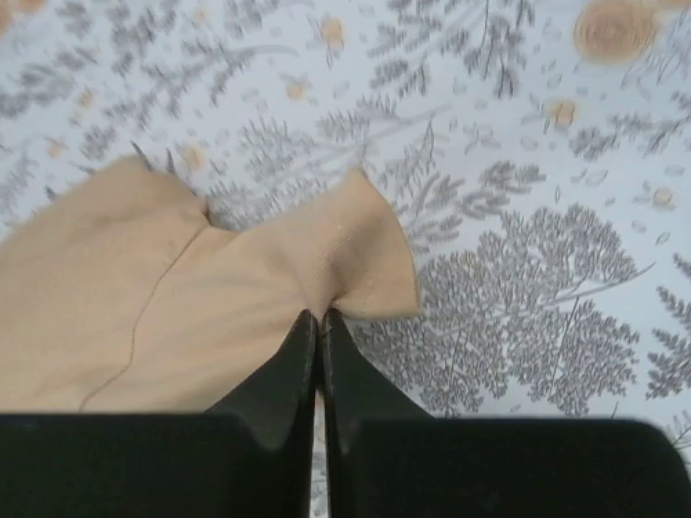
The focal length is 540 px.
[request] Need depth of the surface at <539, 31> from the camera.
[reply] 30 cm
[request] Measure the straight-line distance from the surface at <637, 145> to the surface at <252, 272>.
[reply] 21 cm
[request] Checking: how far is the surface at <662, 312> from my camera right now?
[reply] 27 cm
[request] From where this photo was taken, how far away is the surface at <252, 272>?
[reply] 27 cm
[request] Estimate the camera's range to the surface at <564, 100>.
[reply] 29 cm
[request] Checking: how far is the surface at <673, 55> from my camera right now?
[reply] 28 cm
